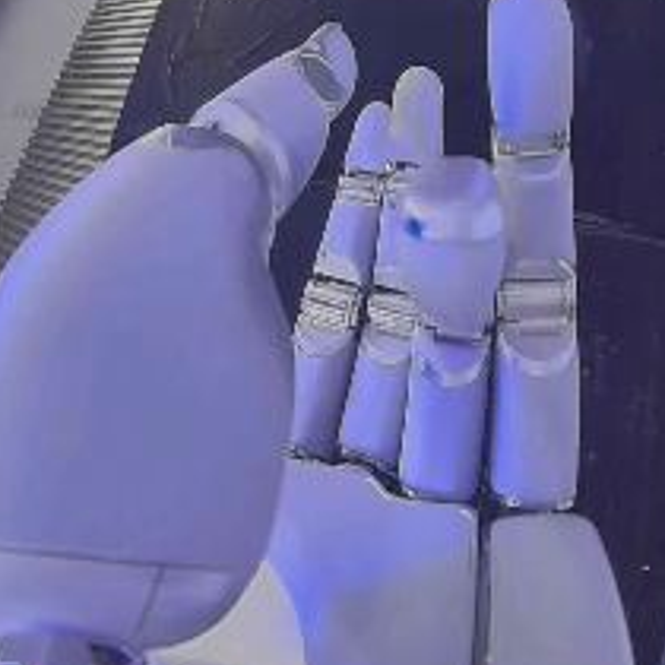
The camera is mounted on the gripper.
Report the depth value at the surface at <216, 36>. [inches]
approx. 40.6in
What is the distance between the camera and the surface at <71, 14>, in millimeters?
approx. 1285mm
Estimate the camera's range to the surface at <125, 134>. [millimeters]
approx. 1048mm
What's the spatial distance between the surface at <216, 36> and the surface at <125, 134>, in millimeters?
approx. 352mm
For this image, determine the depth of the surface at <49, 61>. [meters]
approx. 1.259m
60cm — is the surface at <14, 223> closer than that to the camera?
nope
